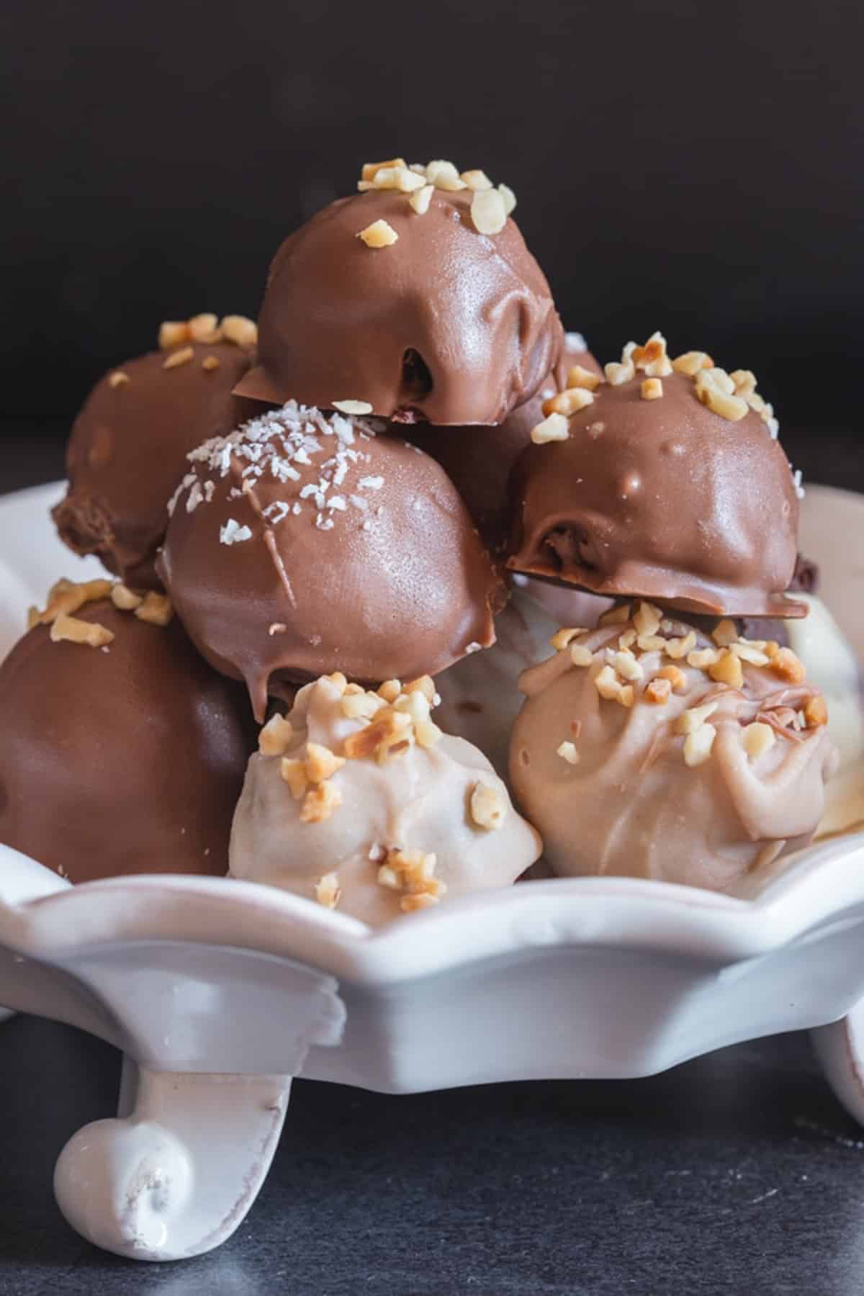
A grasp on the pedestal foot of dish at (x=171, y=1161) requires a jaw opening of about 2.2 centimetres.
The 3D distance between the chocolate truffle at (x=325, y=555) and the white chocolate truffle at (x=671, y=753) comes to 4.3 centimetres.
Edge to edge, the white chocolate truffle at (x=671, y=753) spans 3.5 centimetres.
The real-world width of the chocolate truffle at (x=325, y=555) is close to 3.7 centimetres.
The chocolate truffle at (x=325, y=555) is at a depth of 27.0 centimetres.
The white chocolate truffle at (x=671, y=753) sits 26.8 centimetres from the camera.
